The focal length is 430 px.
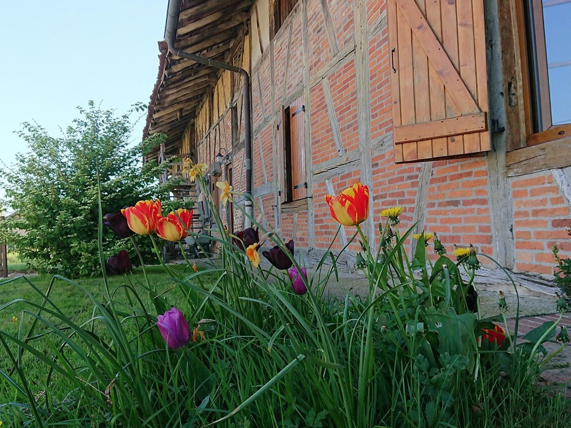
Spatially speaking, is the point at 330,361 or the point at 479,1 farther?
the point at 479,1

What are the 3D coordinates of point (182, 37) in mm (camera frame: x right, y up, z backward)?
(-1837, 3150, -7616)

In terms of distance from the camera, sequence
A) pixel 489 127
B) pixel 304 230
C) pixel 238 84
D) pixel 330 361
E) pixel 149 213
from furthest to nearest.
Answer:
pixel 238 84 > pixel 304 230 > pixel 489 127 > pixel 149 213 > pixel 330 361

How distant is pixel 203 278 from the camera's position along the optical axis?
159 inches

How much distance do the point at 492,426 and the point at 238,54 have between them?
9.12 m

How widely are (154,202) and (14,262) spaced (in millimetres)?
17168

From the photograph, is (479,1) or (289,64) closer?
(479,1)

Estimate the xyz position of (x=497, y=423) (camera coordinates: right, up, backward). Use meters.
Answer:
(0.46, -0.46, -0.95)

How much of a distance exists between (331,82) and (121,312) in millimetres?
4321

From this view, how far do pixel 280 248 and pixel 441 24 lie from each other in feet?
8.89

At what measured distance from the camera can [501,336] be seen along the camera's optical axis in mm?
1076

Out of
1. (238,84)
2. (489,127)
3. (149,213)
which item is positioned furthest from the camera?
(238,84)

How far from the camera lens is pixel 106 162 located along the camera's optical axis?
20.7ft

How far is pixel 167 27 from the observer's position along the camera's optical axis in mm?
6623

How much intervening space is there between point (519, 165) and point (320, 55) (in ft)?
10.2

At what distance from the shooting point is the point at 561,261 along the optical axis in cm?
244

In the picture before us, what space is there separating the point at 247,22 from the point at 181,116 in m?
6.03

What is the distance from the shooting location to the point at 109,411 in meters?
0.98

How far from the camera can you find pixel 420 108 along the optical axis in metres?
3.14

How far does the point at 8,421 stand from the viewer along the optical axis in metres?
0.93

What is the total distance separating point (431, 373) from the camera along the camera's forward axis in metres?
0.94

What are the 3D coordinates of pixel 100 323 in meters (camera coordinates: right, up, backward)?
(-1.24, -0.73, -2.89)

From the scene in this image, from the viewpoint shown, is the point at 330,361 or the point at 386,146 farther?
the point at 386,146
